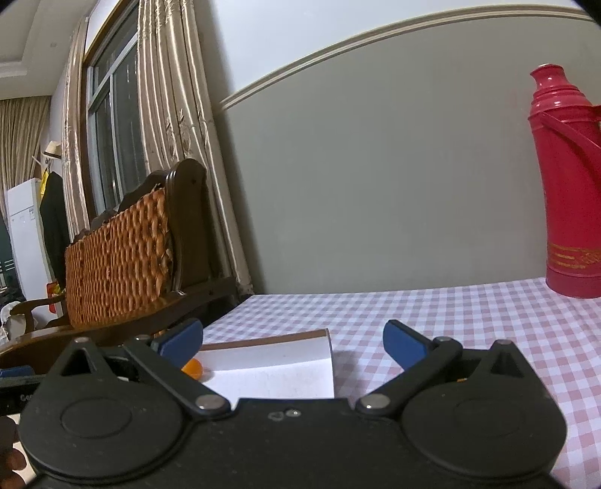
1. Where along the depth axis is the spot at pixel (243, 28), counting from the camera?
I'd estimate 63.5 cm.
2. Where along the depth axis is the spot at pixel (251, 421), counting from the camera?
I'd estimate 5.1 cm.
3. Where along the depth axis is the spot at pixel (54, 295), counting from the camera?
I'd estimate 159.4 cm.
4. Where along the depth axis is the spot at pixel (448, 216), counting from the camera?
I'd estimate 47.8 cm.
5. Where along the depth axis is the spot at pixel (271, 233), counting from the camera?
I'd estimate 72.3 cm.
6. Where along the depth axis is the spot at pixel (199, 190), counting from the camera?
I'd estimate 71.0 cm.
